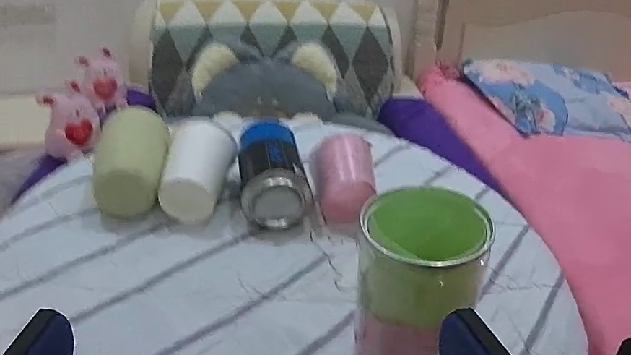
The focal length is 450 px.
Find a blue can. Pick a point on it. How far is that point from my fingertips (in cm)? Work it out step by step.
Where the fingertips would meet: pixel (251, 299), depth ≈ 13.1 cm
Blue can: pixel (276, 189), depth ≈ 38.5 cm
Forward = object depth - fingertip depth = 38.5 - 13.1 = 25.4 cm
Right of the fingertips ≈ 2.1 cm
Down from the fingertips ≈ -2.9 cm
Straight-line distance = sqrt(forward^2 + right^2 + down^2) = sqrt(25.4^2 + 2.1^2 + (-2.9)^2) = 25.7 cm
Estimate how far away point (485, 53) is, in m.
1.247
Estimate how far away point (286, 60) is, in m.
1.056
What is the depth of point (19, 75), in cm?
138.6
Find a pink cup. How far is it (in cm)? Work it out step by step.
Location: (344, 170)
Edges: (338, 133), (351, 223)
Size in the image = sqrt((351 - 338)^2 + (223 - 133)^2) = 91 px
True size ≈ 8.7 cm
Depth = focal length * true size / size in the image = 450 * 8.7 / 91 = 43.0 cm
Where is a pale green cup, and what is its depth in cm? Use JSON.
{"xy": [425, 245], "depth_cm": 22.4}
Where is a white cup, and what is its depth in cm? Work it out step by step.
Location: (204, 150)
Edges: (184, 223), (210, 120)
Size in the image = sqrt((210 - 184)^2 + (223 - 120)^2) = 106 px
True size ≈ 10.6 cm
Depth = focal length * true size / size in the image = 450 * 10.6 / 106 = 45.0 cm
